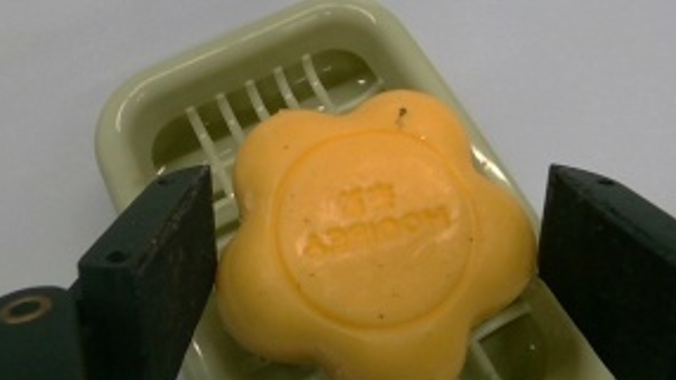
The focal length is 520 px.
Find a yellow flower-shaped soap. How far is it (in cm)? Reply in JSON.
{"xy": [381, 253], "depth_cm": 9.2}
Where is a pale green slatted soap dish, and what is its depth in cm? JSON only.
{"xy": [329, 53], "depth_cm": 14.4}
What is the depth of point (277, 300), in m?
0.090
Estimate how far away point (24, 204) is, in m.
0.149
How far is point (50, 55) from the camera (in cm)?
16.6
